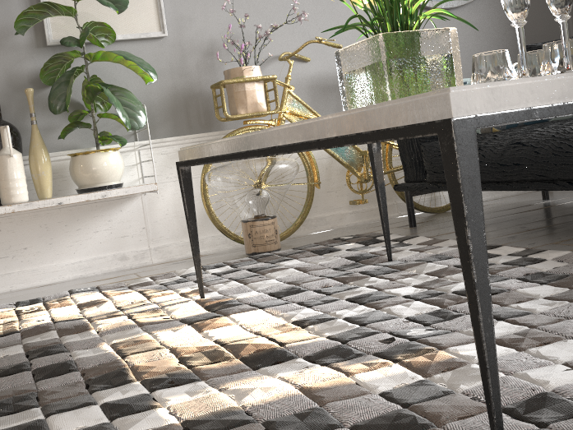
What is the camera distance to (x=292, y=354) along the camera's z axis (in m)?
1.58

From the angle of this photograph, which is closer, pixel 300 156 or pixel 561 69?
pixel 561 69

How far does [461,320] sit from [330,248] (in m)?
1.37

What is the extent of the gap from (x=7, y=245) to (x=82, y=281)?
392 mm

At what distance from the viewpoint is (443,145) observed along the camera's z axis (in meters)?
0.99

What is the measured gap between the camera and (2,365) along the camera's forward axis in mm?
1818

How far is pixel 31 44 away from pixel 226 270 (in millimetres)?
1432

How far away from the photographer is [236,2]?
3683mm

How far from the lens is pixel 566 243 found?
8.36ft

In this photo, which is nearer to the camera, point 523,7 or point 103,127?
point 523,7

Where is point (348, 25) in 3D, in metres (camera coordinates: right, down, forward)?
(0.15, -0.45, 1.73)

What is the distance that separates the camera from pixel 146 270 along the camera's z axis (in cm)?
331

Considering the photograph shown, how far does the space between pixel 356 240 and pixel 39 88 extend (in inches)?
63.6

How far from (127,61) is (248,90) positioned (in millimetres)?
593

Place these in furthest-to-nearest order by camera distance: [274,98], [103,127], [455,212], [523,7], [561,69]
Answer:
[274,98] → [103,127] → [561,69] → [523,7] → [455,212]

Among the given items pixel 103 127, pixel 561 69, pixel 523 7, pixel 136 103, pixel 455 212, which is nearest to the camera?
pixel 455 212

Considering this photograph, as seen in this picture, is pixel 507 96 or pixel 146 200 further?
pixel 146 200

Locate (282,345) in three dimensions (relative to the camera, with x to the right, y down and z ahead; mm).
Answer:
(-10, 294, 1660)

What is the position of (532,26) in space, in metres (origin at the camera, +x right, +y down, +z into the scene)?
(1.50, -1.15, 4.43)

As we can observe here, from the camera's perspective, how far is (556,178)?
2554mm

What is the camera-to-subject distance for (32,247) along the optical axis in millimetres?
3328

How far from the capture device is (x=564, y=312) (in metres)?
1.64

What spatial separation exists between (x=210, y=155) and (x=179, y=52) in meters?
1.75
